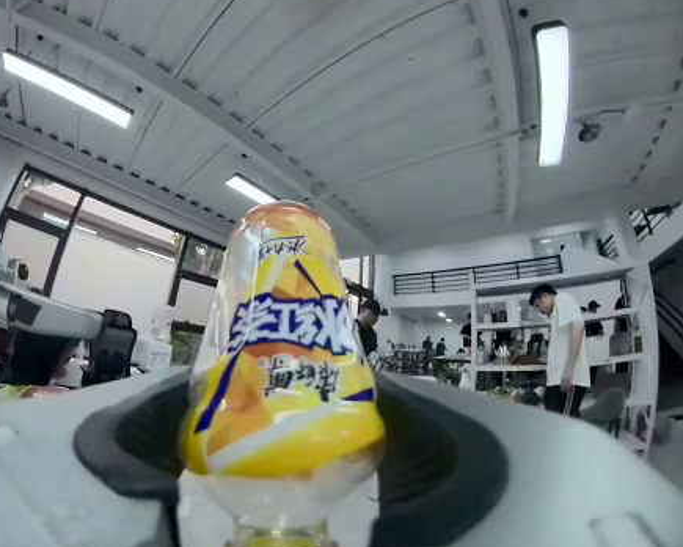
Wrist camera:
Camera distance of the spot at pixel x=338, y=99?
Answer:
5.1 feet
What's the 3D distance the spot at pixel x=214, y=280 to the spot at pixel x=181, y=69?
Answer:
10.7 feet
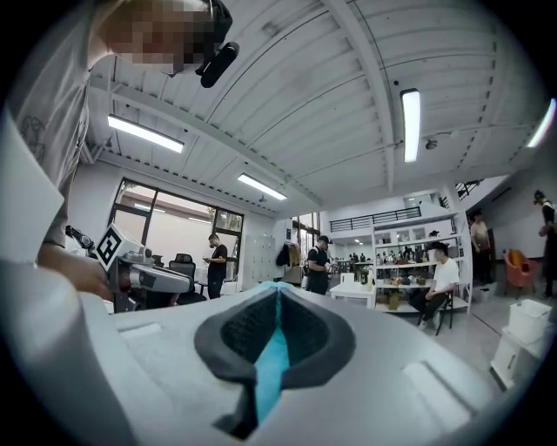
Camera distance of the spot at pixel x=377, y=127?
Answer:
4.5 feet
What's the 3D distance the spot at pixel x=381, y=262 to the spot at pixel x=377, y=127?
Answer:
8.0 feet
